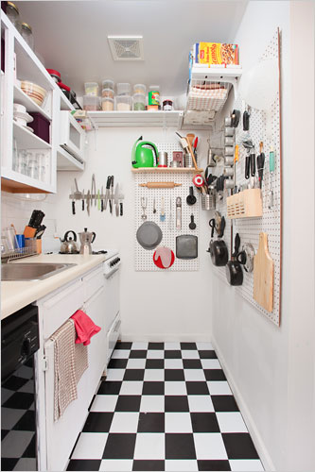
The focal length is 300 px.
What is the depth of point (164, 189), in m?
2.56
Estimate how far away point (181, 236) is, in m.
2.57
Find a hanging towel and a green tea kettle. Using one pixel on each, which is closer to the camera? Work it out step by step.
Hanging towel: at (64, 367), depth ≈ 125.2 cm
Green tea kettle: at (145, 154), depth ≈ 241.8 cm
Compare the depths: 125.2 < 241.8
Closer to the camera: hanging towel
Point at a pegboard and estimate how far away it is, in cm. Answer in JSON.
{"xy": [268, 184], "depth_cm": 137.9}
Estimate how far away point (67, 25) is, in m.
1.80
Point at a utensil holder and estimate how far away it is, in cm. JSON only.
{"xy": [245, 204], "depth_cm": 147.2}
